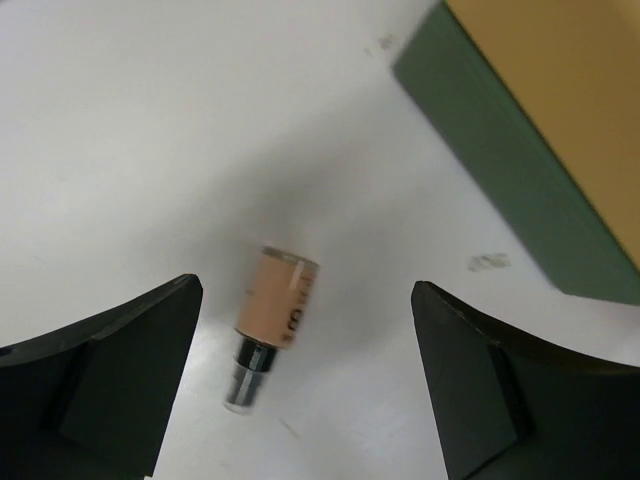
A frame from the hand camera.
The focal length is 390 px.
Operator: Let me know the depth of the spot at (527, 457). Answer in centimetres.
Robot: Approx. 7.0 cm
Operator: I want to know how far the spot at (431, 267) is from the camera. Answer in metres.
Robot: Approx. 0.265 m
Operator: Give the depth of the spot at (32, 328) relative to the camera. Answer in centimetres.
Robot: Approx. 22.8 cm
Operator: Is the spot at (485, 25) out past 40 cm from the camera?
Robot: Nope
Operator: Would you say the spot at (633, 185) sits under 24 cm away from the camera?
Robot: Yep
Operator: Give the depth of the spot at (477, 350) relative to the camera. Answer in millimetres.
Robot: Approx. 89 mm
